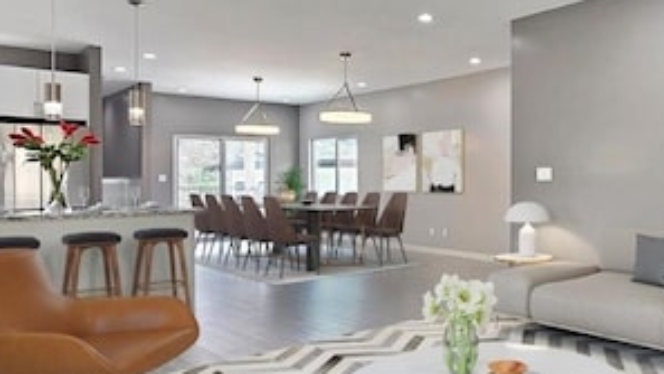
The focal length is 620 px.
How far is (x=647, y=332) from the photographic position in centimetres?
343

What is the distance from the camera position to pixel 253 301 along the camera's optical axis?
246 inches

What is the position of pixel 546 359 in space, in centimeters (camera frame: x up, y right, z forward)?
(-83, 103, 284)

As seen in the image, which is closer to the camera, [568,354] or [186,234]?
[568,354]

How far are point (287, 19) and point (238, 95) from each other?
241 inches

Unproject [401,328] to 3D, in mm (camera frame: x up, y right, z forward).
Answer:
(-1101, 569, 4864)

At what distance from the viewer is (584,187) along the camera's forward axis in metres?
5.06

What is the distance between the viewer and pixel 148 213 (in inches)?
227

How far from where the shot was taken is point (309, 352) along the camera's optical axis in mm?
4307

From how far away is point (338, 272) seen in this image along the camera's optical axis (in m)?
7.91

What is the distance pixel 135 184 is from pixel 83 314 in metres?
7.47

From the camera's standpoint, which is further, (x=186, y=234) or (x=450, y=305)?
(x=186, y=234)

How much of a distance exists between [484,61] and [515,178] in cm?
292

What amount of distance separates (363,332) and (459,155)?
5.19 meters

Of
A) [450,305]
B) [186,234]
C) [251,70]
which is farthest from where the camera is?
[251,70]

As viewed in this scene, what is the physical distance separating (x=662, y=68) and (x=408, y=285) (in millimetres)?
3555

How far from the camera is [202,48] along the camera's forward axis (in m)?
7.95

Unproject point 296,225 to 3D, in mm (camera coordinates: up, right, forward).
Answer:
(-526, -404, 8958)

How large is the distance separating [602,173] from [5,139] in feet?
20.4

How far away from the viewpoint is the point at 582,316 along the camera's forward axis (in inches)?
151

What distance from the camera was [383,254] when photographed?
934cm

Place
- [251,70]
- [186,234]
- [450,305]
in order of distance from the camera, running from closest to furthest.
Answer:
[450,305], [186,234], [251,70]
